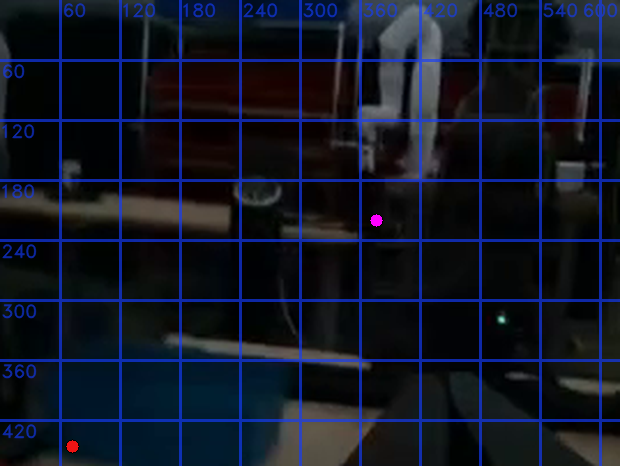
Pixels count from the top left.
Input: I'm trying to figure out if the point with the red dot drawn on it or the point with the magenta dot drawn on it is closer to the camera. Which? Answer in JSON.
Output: {"result": "point with the red dot drawn on it"}
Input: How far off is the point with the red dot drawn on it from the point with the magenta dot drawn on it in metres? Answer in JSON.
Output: {"result_m": 2.50}
